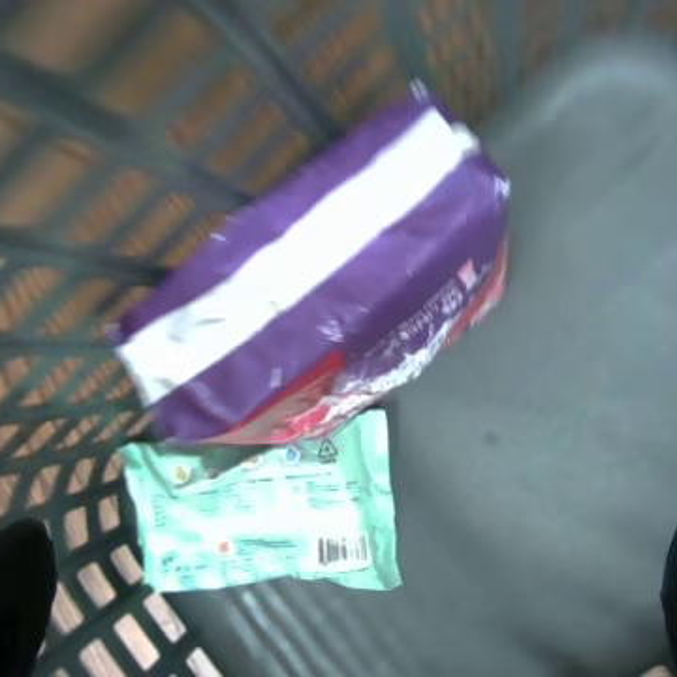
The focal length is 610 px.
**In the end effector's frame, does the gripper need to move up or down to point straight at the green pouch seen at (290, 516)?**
Move down.

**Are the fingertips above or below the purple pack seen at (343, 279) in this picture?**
In the picture, the fingertips are below the purple pack seen at (343, 279).

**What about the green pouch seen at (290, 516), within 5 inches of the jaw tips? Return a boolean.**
False

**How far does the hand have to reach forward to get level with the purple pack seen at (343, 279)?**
It's 10.0 centimetres.

